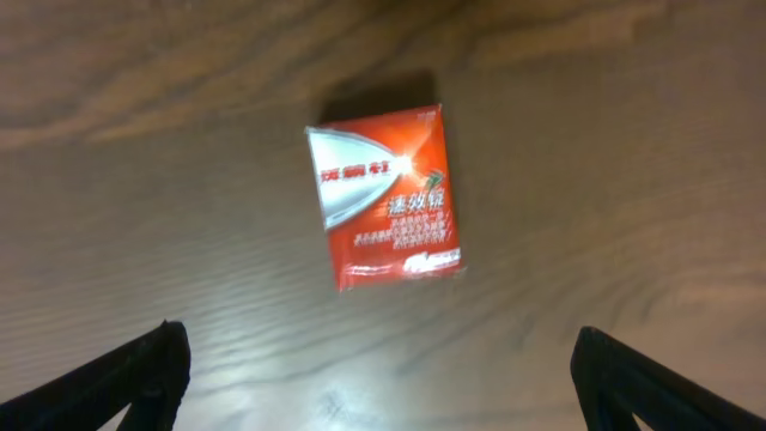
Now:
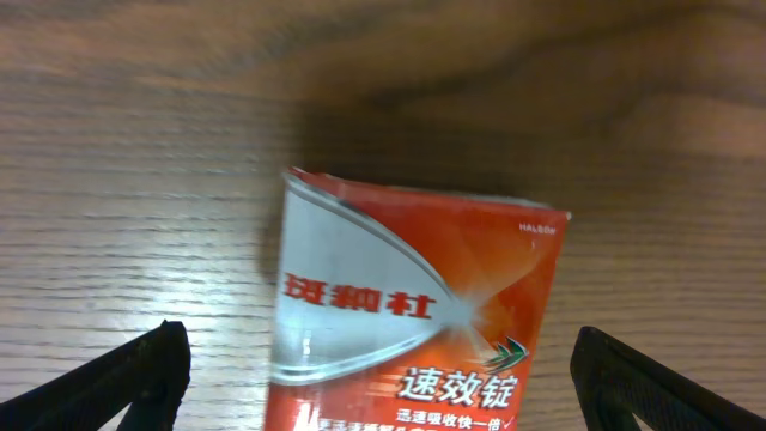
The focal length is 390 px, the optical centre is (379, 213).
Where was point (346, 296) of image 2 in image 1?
[350, 170]
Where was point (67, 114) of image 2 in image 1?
[192, 142]
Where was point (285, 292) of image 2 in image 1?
[322, 180]
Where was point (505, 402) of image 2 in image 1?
[442, 202]
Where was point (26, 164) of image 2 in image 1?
[178, 173]
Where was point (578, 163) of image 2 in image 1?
[456, 85]
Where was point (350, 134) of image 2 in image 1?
[332, 108]
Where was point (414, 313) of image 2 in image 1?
[383, 170]
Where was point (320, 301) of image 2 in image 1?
[338, 177]
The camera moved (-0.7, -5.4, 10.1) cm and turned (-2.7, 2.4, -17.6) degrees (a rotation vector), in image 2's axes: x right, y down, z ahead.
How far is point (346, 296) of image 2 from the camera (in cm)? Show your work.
Same point in image 1: (350, 170)
Lens distortion: small
With the camera's turn undone = (350, 170) rotated by (2.7, -2.4, 17.6) degrees = (351, 142)
Shift in y = 142 - 296 = -154 px
Pixels from centre = 142 - 213 = -71 px
Depth = (focal length × move down - pixels from centre × move ahead) / shift = (390 × (-5.4) - (-71) × 10.1) / (-154) = (-2106 - (-717.1)) / (-154) = -1388.9 / (-154) = 9.0 cm
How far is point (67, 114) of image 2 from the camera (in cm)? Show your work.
Same point in image 1: (192, 142)
Lens distortion: small
With the camera's turn undone = (192, 142) rotated by (2.7, -2.4, 17.6) degrees = (203, 64)
Shift in x = 203 - 67 = 136 px
Pixels from centre = 203 - 379 = -176 px
Depth = (focal length × move right - pixels from centre × move ahead) / shift = (390 × (-0.7) - (-176) × 10.1) / 136 = (-273 - (-1777.6)) / 136 = 1504.6 / 136 = 11.1 cm
